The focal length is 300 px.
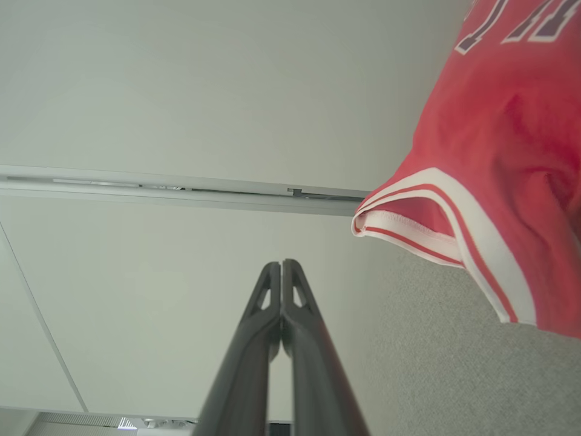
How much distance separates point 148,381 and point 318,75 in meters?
1.175

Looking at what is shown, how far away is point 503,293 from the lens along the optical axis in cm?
12.7

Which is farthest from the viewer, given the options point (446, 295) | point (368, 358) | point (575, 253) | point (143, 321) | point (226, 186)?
point (143, 321)

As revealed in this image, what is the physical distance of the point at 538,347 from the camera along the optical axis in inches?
7.02

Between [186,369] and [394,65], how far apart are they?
1.111 meters

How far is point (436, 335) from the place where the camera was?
0.283 meters

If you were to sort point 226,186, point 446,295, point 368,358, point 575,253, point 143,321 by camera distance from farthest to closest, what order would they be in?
point 143,321 → point 226,186 → point 368,358 → point 446,295 → point 575,253

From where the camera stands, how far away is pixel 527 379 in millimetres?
182

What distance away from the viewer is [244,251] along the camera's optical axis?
809mm

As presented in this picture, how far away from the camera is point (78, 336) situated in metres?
0.962

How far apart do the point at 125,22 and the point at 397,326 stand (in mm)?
711

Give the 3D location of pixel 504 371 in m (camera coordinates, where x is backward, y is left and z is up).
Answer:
(-0.200, -0.148, -0.106)

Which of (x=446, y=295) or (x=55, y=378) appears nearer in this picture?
(x=446, y=295)

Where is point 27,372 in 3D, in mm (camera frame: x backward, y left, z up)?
(-1047, 1026, -598)

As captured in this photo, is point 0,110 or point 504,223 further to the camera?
point 0,110

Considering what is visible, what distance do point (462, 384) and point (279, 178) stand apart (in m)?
0.564

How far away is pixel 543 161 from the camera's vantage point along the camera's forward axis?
4.38 inches

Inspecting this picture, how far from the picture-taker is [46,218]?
0.763 m

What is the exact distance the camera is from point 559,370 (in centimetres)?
16.4

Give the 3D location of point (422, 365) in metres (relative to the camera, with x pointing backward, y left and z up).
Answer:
(-0.300, -0.135, -0.152)

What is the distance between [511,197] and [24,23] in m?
0.845

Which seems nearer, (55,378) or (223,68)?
(223,68)

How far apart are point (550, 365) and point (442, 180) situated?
130mm
